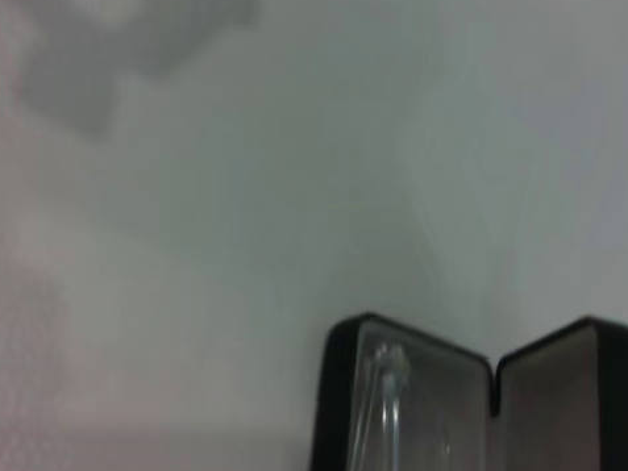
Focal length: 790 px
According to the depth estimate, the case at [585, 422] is 21.9 cm from the camera.
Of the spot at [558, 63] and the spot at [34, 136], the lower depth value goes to the spot at [34, 136].
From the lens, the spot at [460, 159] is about 32.5 cm away.
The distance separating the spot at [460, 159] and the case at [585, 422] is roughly 13.5 cm.
